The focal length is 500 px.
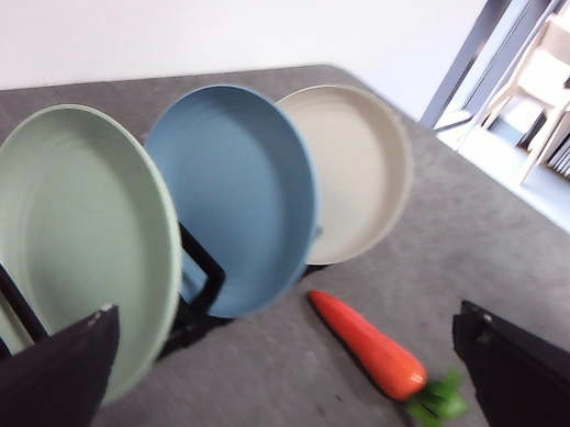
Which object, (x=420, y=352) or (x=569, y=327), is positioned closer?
(x=420, y=352)

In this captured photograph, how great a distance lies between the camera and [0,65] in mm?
619

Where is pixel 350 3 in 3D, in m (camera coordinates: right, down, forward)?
(0.131, -0.417, 0.998)

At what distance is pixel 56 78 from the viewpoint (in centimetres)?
68.5

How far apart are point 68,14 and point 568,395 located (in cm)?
69.4

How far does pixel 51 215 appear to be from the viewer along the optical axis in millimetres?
386

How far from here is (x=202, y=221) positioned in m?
0.476

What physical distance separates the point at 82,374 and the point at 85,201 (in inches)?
11.19

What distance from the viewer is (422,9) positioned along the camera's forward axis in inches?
47.24

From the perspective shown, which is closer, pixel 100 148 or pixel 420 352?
pixel 100 148

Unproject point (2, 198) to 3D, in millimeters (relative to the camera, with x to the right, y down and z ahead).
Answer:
(-218, -12, 390)

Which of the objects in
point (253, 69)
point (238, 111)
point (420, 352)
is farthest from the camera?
point (253, 69)

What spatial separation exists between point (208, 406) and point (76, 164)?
21.8 centimetres

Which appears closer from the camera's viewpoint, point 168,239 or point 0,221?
point 168,239

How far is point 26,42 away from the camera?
2.042 ft

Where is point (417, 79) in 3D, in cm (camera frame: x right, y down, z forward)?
(38.6, -38.9, 145.3)

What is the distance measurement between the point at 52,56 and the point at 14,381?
66.6cm

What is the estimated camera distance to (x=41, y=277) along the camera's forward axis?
0.388 metres

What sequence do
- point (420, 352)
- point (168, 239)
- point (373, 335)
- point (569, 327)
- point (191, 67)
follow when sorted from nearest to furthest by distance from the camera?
point (168, 239) < point (373, 335) < point (420, 352) < point (569, 327) < point (191, 67)

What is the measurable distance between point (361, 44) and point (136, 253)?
0.928 metres

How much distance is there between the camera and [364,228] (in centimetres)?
53.5

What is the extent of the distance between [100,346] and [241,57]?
2.765 feet

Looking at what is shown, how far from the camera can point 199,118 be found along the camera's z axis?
1.538 ft
